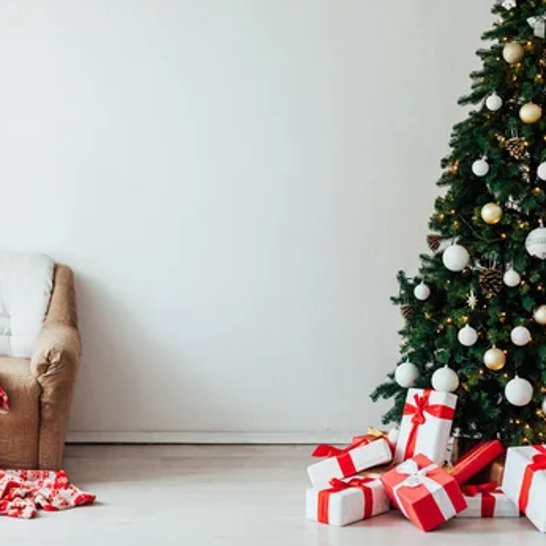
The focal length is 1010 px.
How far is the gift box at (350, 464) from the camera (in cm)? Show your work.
Endpoints: (307, 474), (391, 445)
Real size ≈ 34.1 cm
Size in pixels = √((391 − 307)² + (474 − 445)²) = 89 px
Distance = focal length × real size / size in pixels = 1010 × 34.1 / 89 = 387.0 cm
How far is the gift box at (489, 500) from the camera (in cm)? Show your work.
Endpoints: (458, 514), (520, 514)
Real size ≈ 22.5 cm
Size in pixels = 520 − 458 = 62 px
Distance = focal length × real size / size in pixels = 1010 × 22.5 / 62 = 366.5 cm
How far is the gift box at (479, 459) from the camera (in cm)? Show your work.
Endpoints: (453, 477), (500, 441)
Real size ≈ 22.5 cm
Size in pixels = √((500 − 453)² + (477 − 441)²) = 59 px
Distance = focal length × real size / size in pixels = 1010 × 22.5 / 59 = 385.2 cm
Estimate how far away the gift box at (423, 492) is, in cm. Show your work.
Endpoints: (405, 460), (444, 523)
Real size ≈ 26.2 cm
Size in pixels = √((444 − 405)² + (523 − 460)²) = 74 px
Distance = focal length × real size / size in pixels = 1010 × 26.2 / 74 = 357.6 cm
